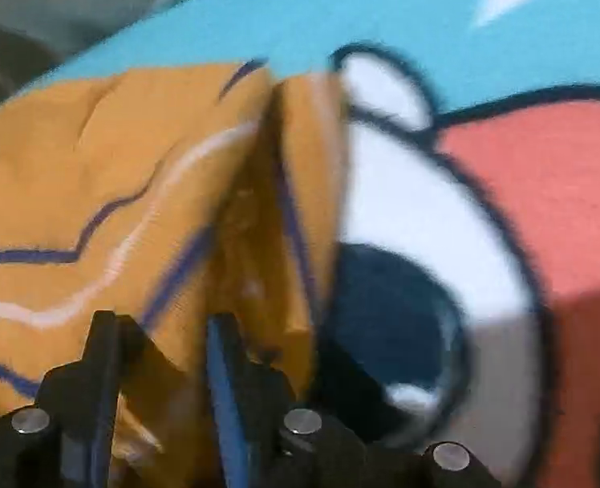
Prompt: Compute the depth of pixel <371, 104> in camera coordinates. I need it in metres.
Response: Around 0.198 m.

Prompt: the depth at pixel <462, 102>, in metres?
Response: Roughly 0.181 m from the viewpoint.

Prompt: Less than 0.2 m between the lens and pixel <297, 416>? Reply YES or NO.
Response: YES

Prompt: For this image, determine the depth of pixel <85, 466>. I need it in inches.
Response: Approximately 2.7 in.

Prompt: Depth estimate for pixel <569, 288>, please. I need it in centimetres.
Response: I'd estimate 14.8 cm.

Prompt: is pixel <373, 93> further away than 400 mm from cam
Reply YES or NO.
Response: NO

